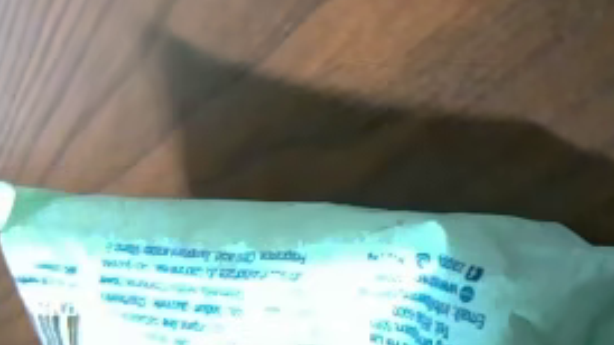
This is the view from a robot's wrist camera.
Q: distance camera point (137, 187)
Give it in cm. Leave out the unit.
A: 19.4
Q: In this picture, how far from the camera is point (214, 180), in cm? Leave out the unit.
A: 15.7
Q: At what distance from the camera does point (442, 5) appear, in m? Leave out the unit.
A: 0.094
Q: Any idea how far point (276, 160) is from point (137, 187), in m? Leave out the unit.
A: 0.070
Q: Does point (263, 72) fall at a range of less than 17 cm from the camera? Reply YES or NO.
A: YES
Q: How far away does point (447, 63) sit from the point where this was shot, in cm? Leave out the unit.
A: 9.5
